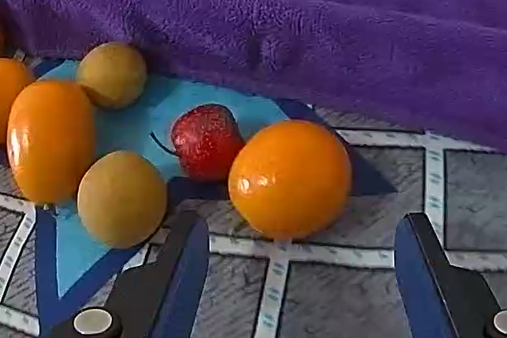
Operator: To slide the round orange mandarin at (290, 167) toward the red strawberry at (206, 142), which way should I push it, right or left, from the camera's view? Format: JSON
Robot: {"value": "left"}
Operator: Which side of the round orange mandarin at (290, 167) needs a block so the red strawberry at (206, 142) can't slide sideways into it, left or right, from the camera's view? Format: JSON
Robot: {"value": "left"}
